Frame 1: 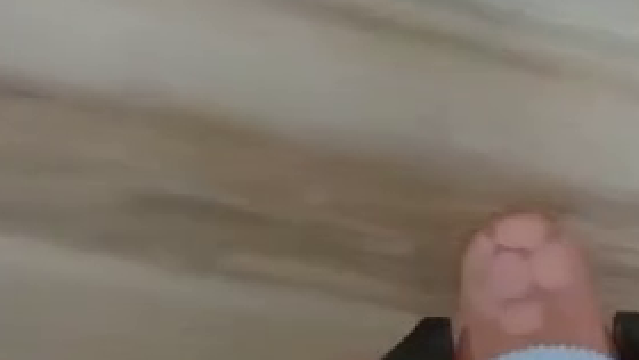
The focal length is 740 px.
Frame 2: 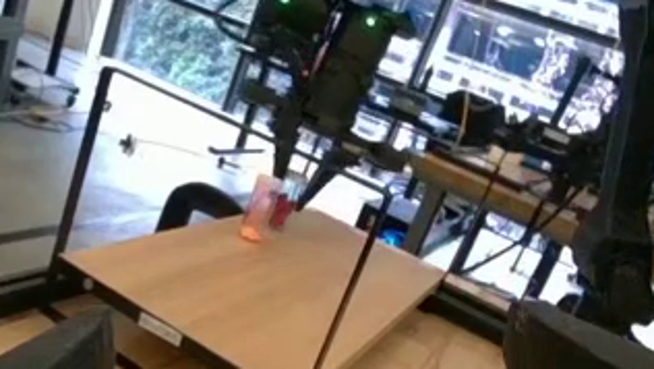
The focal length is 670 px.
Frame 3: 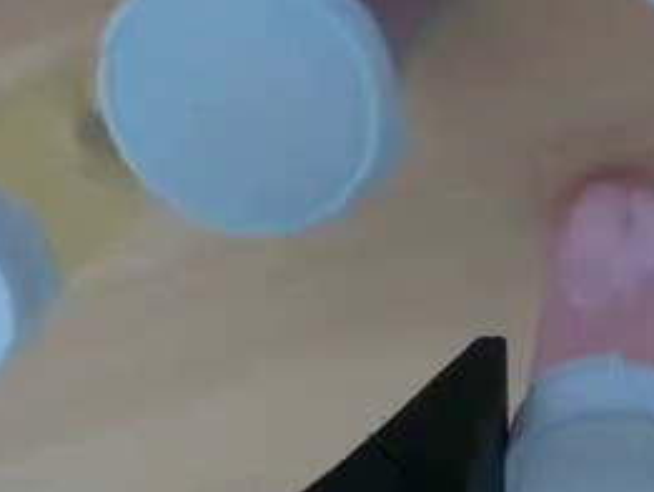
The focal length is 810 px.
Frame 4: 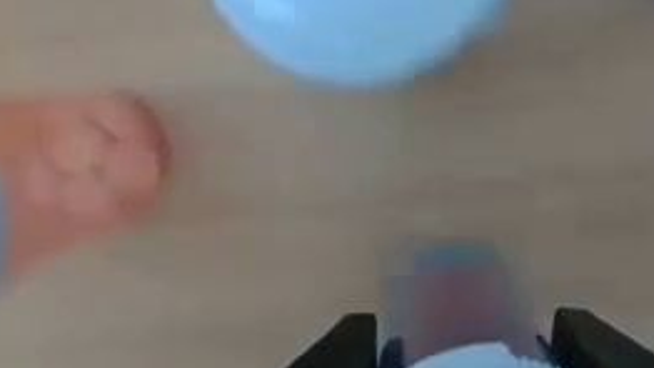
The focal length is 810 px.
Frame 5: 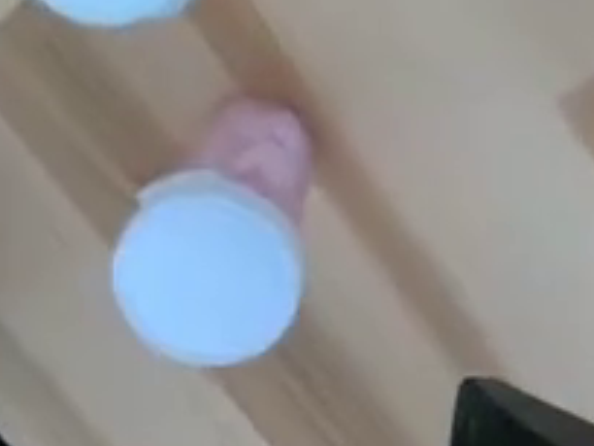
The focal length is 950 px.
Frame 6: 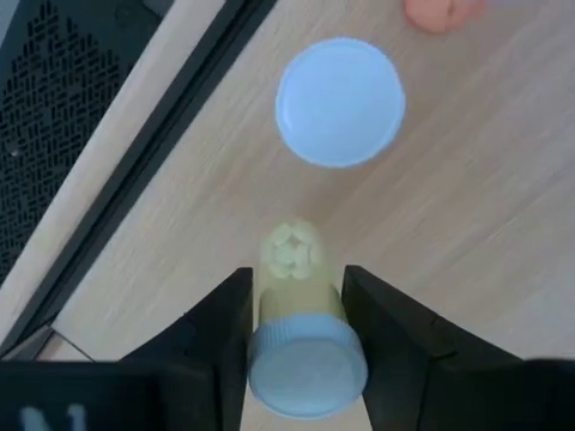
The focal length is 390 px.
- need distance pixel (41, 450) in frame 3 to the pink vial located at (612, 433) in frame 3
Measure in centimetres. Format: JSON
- {"value_cm": 13.7}
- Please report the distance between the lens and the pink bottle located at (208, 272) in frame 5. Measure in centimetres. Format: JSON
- {"value_cm": 12.5}
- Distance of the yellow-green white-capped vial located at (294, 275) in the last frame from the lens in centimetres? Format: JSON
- {"value_cm": 9.7}
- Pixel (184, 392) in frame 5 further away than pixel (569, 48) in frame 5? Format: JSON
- {"value": true}
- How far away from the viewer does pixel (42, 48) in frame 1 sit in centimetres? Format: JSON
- {"value_cm": 13.3}
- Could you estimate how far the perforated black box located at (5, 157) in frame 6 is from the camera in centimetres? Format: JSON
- {"value_cm": 48.4}
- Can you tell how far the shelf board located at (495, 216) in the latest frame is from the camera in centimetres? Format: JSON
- {"value_cm": 14.2}
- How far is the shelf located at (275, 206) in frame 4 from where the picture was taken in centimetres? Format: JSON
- {"value_cm": 13.0}
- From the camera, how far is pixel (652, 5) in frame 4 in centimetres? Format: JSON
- {"value_cm": 12.1}
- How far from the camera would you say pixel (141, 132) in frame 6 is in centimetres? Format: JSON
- {"value_cm": 17.4}
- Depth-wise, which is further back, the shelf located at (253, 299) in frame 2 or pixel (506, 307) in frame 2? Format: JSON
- {"value": "pixel (506, 307) in frame 2"}
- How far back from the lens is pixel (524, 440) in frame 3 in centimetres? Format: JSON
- {"value_cm": 8.4}
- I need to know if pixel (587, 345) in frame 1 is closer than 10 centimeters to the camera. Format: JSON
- {"value": true}
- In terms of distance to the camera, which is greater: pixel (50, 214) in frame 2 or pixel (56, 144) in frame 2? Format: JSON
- {"value": "pixel (56, 144) in frame 2"}
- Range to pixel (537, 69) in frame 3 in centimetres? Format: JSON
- {"value_cm": 12.6}
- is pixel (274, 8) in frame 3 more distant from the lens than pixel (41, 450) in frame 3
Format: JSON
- {"value": false}
